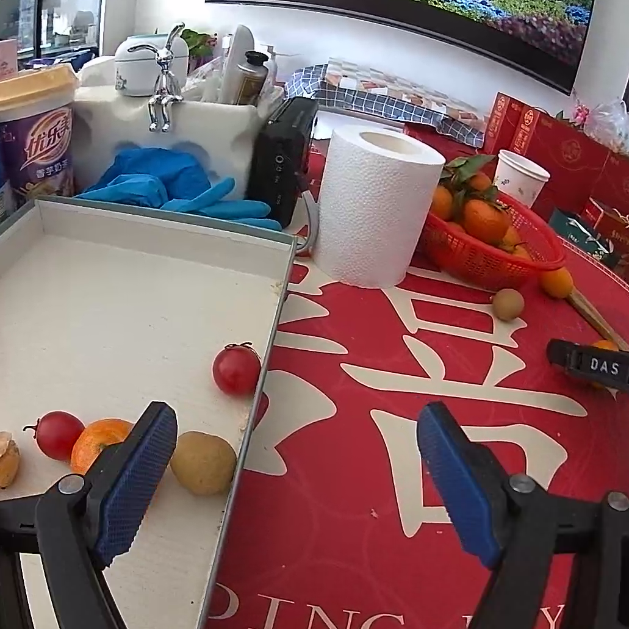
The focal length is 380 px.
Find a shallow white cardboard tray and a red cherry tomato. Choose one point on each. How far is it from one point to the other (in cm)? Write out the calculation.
Shallow white cardboard tray: pixel (96, 309), depth: about 20.2 cm
Red cherry tomato: pixel (235, 365), depth: about 16.8 cm
Gap across the image: about 9.5 cm
Depth gap = 20.2 - 16.8 = 3.4 cm
Straight-line distance = sqrt(gap across the image^2 + depth gap^2) = sqrt(9.5^2 + 3.4^2) = 10.1 cm
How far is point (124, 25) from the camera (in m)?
1.363
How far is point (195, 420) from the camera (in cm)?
16.4
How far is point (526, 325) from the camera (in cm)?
26.4
